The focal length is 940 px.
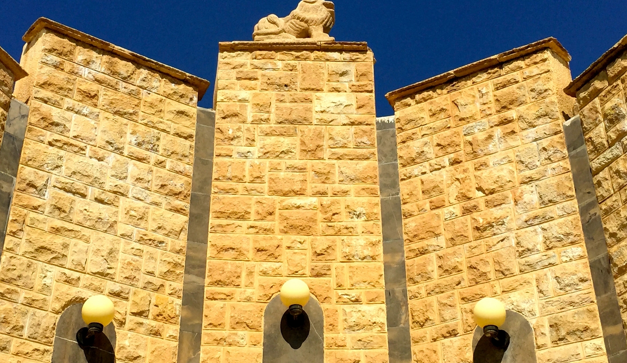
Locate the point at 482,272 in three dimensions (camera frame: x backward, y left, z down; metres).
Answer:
(-9.24, -1.66, 0.89)

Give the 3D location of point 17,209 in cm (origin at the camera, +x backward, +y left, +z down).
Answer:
(-887, 279, 27)

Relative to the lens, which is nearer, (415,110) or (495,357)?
(495,357)

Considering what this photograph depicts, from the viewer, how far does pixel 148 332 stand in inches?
350

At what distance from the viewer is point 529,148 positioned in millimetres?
9732

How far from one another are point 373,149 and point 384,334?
7.19ft

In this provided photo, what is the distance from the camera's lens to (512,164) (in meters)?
9.72

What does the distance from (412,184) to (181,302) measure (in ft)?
9.06

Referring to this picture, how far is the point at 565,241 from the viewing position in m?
9.07

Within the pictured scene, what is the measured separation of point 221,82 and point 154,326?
3.12 metres

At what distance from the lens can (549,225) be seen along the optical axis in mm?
9216

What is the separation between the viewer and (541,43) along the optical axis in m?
10.2

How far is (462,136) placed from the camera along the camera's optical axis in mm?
10156

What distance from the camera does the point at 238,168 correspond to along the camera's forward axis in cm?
1011

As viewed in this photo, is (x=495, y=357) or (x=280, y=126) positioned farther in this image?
(x=280, y=126)

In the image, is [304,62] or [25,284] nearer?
[25,284]

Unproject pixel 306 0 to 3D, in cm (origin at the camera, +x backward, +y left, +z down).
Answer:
(-1158, 9, -223)

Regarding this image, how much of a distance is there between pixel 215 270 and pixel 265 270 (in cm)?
51

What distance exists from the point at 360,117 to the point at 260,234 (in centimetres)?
188

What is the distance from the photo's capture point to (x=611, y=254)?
875 cm

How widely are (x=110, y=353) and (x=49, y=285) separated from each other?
2.76ft
